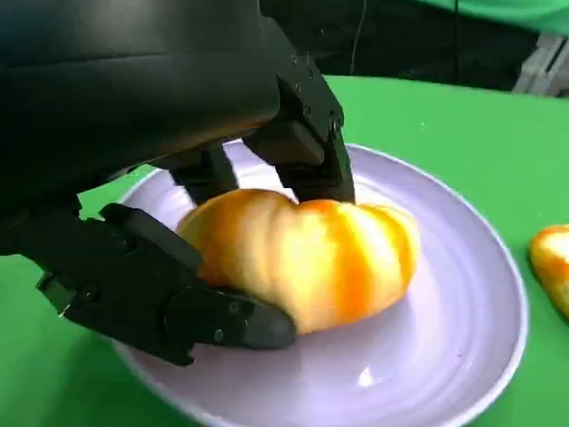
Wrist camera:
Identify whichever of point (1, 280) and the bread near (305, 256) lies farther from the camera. Farther: point (1, 280)
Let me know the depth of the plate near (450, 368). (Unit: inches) I'd estimate 5.9 in.
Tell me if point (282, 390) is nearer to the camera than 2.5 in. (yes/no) No
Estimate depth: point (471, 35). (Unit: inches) Around 28.3 in.
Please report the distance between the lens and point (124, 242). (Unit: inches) It's 3.3 in away.
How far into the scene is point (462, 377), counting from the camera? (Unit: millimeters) I'd estimate 145 mm.
